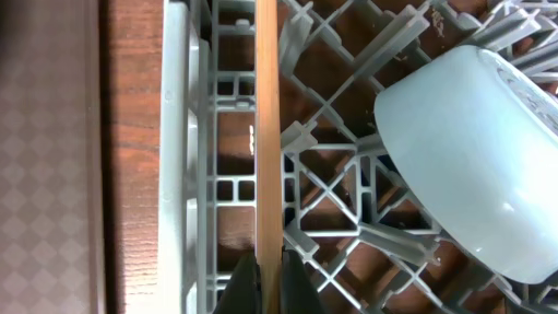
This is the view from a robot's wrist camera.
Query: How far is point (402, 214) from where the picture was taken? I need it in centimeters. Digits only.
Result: 24.2
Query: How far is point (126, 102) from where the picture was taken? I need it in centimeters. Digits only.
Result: 23.5
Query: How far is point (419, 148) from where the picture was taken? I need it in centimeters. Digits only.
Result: 15.2
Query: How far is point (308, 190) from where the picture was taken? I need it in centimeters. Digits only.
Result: 23.4
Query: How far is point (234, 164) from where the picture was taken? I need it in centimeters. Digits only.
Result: 23.9
